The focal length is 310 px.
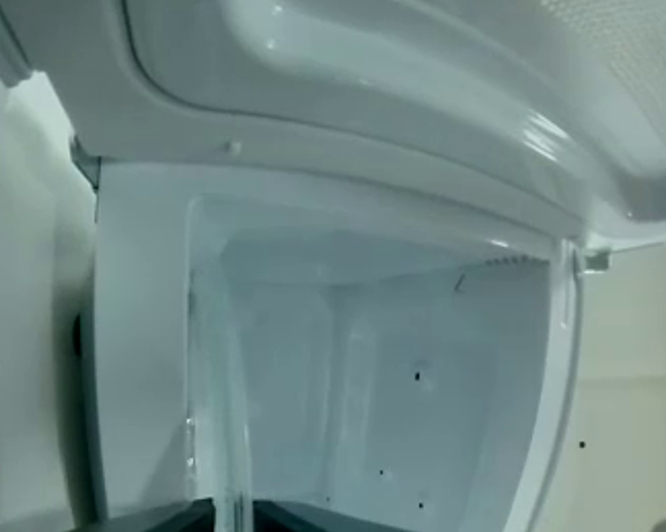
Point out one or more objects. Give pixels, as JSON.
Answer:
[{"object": "clear glass turntable plate", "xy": [227, 436]}]

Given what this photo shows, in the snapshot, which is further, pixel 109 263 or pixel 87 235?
pixel 87 235

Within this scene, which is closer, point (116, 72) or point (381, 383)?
point (116, 72)

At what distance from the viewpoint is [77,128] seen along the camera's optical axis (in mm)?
59

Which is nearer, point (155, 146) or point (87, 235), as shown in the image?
point (155, 146)

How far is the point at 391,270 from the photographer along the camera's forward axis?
0.852 ft

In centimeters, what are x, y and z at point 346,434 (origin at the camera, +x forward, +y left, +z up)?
(33.9, -2.4, -19.7)

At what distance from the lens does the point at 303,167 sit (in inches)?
3.69

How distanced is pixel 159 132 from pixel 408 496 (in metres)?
0.316

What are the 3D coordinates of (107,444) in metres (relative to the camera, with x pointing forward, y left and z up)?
(0.065, 0.066, -0.052)

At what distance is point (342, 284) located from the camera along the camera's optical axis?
36.1 cm

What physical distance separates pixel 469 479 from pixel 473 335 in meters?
0.096

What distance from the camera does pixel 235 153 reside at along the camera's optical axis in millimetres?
82

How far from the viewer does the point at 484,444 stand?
0.175 m

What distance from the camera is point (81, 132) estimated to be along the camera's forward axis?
6.0cm

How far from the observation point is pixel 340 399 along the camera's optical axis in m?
0.356

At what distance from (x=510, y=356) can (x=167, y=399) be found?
0.180m

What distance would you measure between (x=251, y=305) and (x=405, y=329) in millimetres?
166
